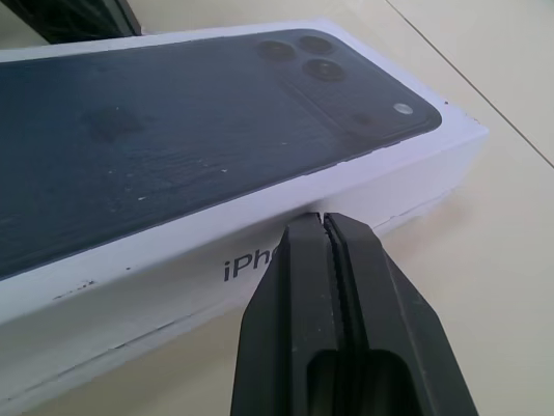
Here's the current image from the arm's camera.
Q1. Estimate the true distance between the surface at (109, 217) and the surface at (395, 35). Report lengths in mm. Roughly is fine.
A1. I get 248 millimeters.

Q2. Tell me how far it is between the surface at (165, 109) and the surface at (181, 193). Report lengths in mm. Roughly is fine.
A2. Somewhere around 32 millimeters.

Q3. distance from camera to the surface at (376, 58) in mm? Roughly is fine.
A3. Maybe 163 millimeters.

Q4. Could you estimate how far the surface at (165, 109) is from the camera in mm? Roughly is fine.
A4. I'd say 112 millimeters.

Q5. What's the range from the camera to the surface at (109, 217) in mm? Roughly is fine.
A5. Its depth is about 85 millimeters.

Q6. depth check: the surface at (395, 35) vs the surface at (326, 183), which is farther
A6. The surface at (395, 35) is more distant.

